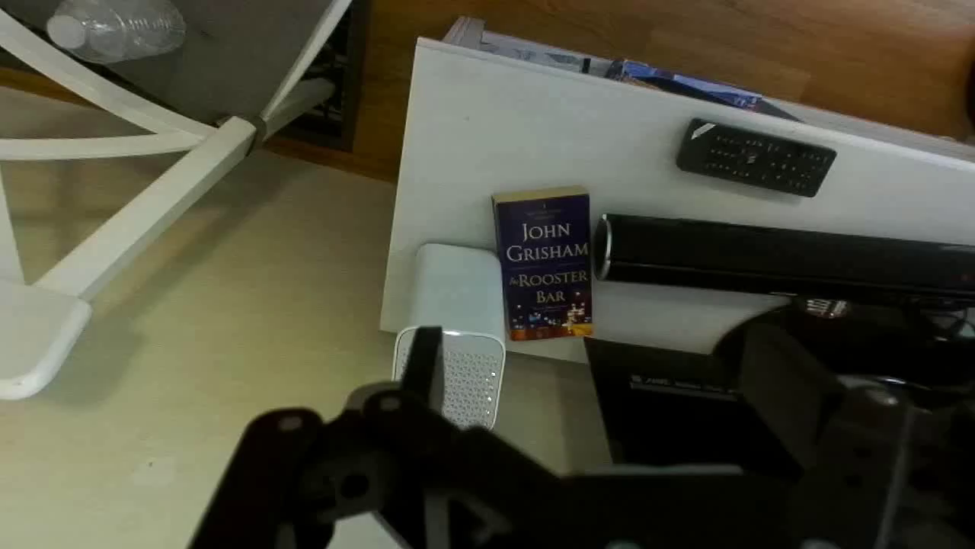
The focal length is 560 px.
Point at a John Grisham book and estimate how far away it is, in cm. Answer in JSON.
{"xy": [545, 263], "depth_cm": 66.9}
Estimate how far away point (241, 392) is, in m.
0.65
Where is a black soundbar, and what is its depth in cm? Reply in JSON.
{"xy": [784, 255], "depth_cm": 61.8}
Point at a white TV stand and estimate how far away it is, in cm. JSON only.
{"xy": [471, 114], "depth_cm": 60.0}
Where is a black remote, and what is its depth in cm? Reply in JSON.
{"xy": [756, 158], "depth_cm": 60.0}
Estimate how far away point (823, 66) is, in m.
1.17
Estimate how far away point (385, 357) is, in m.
0.74
